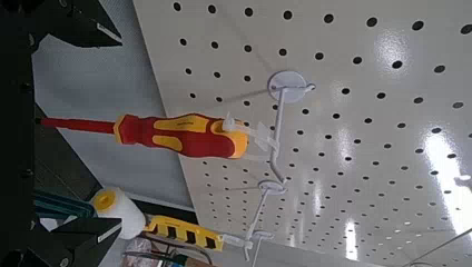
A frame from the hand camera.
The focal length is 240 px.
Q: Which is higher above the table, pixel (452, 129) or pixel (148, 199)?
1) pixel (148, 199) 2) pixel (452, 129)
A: 2)
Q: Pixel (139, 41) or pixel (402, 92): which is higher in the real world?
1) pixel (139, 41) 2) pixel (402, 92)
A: 2)
